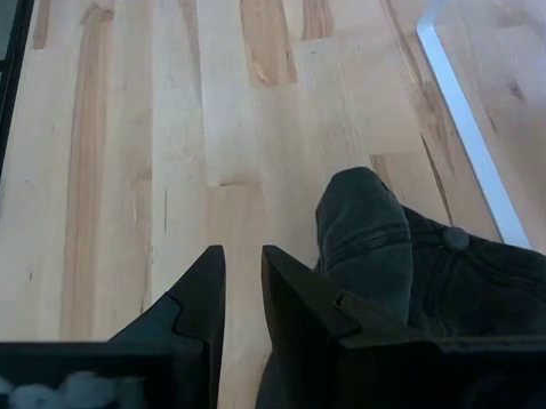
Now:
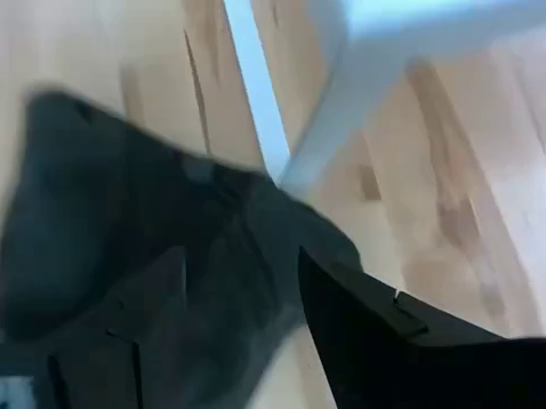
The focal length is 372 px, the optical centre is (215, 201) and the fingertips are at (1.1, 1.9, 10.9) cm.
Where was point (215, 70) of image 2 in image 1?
[449, 162]
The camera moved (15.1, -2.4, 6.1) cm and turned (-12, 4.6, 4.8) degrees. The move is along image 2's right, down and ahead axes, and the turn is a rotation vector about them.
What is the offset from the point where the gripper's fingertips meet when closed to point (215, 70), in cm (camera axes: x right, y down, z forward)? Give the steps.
In image 1: (449, 162)
Lens distortion: small
Without the rotation = (449, 162) rotated by (12, -4.6, -4.8) degrees = (412, 65)
Parallax in x = 412 - 215 = 197 px
Pixels from centre = 412 - 215 = 197 px
Depth = (focal length · move right - pixels from centre · move ahead) / parallax = (372 · 15.1 - 197 · 6.1) / 197 = (5617.2 - 1201.7) / 197 = 4415.5 / 197 = 22.4 cm
Right of the camera = (x - centre x) · depth / focal length = (215 - 215) · 22.4 / 372 = 0.0 cm
Down from the camera = (y - centre y) · depth / focal length = (70 - 201) · 22.4 / 372 = -7.9 cm
From the fingertips = (right, down, depth) - fingertips = (0.0, -7.9, 22.4) - (1.1, 1.9, 10.9) = (-1.1, -9.8, 11.5) cm
Between the fingers? no
